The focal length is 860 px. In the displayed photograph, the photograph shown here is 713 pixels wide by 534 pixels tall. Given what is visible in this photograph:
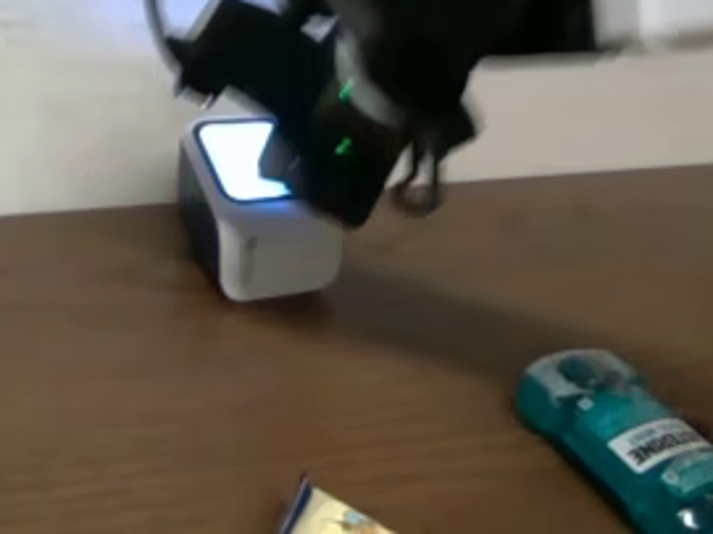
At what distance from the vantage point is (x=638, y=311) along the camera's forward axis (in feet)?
2.111

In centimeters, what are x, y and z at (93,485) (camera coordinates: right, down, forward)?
(-12.7, 10.5, 41.4)

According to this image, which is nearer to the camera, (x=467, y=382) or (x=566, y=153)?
(x=467, y=382)

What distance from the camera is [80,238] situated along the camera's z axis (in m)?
0.617

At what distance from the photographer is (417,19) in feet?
1.073

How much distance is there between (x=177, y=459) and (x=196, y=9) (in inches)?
13.45

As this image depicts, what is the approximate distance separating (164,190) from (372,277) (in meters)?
0.186

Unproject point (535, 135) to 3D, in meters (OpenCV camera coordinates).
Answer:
(0.174, -0.129, 0.831)

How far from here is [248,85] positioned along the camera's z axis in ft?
1.415

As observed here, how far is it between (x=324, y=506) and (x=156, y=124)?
38.4 centimetres

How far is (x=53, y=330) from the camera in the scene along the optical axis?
0.516 m

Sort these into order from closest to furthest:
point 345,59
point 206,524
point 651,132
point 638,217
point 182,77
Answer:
point 345,59, point 206,524, point 182,77, point 638,217, point 651,132

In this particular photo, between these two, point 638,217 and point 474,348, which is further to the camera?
point 638,217

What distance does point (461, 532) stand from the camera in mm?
423

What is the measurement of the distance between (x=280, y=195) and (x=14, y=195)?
0.211 meters

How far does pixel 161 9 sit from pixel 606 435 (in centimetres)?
41.7

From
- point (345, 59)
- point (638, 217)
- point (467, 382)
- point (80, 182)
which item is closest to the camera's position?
point (345, 59)

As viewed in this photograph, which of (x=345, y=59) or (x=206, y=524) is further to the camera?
(x=206, y=524)

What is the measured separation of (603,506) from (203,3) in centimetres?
43.4

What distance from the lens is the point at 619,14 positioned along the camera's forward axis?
0.967 ft

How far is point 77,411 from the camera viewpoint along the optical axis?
1.497 feet

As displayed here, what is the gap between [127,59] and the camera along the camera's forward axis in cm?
61.5

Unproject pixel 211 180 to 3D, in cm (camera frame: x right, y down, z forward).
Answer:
(-9.6, -5.8, 56.6)
